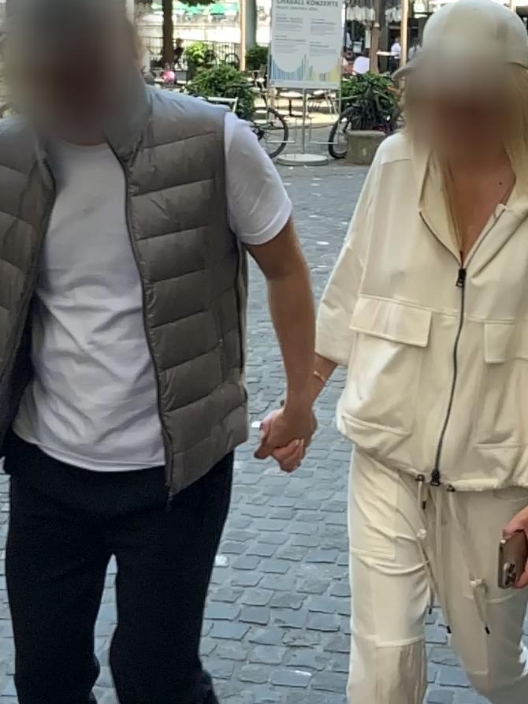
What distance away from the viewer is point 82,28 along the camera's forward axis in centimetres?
182

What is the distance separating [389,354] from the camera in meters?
2.20

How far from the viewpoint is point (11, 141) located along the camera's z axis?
2092 mm

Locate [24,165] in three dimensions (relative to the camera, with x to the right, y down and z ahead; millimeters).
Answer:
(-387, -302, 2061)

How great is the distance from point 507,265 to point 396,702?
78 cm

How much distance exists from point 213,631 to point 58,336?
1.61 meters

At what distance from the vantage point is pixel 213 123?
2.00 meters

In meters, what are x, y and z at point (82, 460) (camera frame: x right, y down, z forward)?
(-0.30, 0.18, 2.18)

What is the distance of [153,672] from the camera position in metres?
2.24

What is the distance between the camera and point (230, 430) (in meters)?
2.14

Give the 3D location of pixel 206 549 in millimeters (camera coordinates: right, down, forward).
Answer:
(-94, 330, 2197)

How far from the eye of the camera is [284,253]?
7.01ft

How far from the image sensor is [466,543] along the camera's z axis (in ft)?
7.27

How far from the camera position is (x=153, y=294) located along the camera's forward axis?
2.01m
